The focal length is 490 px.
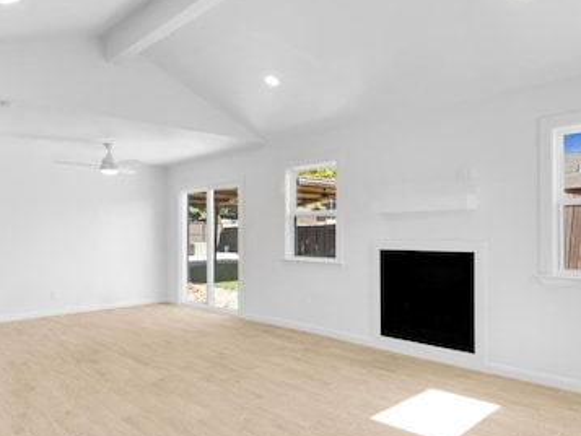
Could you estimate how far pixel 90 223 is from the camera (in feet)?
26.4

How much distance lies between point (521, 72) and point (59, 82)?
409 cm

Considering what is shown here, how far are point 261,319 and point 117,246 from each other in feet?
10.0

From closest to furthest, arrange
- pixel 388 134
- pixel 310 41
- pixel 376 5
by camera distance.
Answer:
pixel 376 5 < pixel 310 41 < pixel 388 134

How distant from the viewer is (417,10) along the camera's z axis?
3.49 m

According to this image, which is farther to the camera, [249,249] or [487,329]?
[249,249]

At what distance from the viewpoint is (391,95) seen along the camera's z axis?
15.3 feet

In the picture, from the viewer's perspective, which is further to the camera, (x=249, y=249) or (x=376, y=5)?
(x=249, y=249)

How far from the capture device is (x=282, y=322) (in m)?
6.38

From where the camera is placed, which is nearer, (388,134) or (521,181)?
(521,181)

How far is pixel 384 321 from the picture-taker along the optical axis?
5.11m

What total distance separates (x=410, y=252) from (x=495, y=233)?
0.95 m

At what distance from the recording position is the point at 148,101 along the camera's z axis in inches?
211

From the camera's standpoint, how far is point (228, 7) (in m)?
4.05

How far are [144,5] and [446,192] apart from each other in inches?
121

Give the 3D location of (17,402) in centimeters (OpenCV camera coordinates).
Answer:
(-198, 136, 370)

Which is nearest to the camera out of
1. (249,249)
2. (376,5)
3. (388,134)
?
(376,5)

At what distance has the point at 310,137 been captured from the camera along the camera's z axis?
6020 mm

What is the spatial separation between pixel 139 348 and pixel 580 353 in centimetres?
422

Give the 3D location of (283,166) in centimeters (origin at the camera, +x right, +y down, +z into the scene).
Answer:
(-6, -65, 639)

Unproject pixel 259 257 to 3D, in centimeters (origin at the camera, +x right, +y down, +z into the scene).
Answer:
(-40, 55, 676)

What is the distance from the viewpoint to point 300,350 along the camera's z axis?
511 cm

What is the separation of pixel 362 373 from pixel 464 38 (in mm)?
2872
